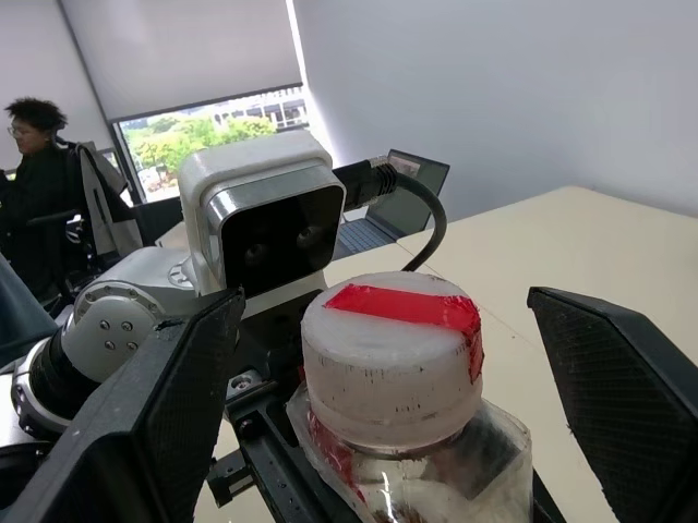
range to the whitish cap at [392, 354] (cm): 7.9
more remote of point [346, 308] and point [163, 475]: point [346, 308]
dist the whitish cap at [392, 354] to point [153, 415] (cm): 4.1
